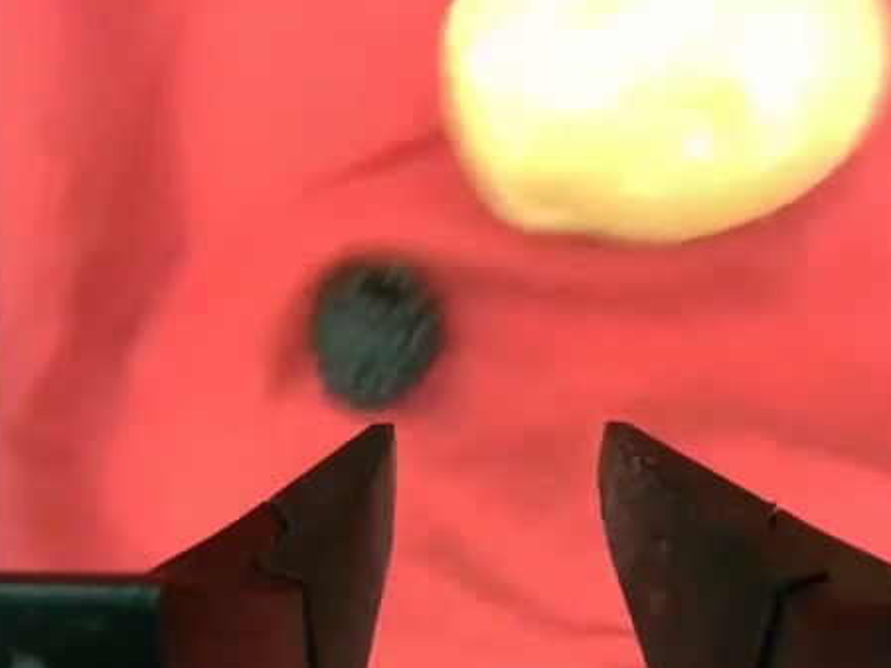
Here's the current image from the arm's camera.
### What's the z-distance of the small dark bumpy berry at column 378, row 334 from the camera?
approximately 11.8 centimetres

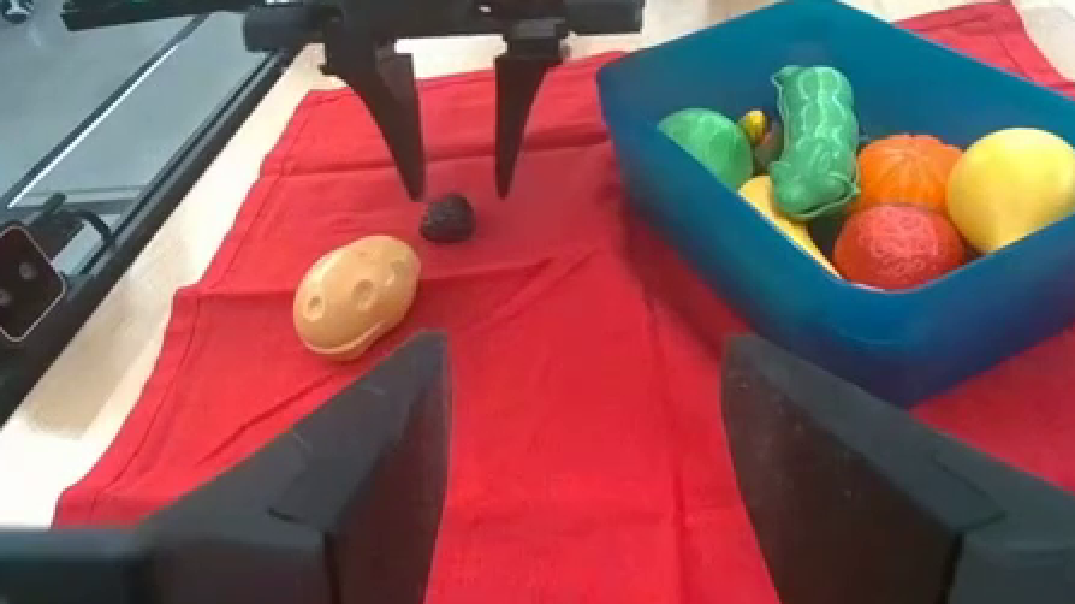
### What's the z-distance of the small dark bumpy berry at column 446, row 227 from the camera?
approximately 37.8 centimetres

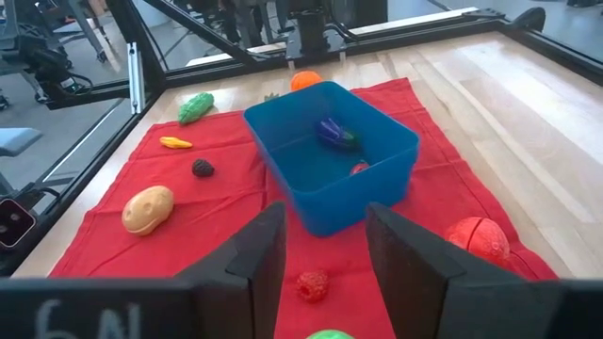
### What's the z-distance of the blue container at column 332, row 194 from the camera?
approximately 25.2 centimetres

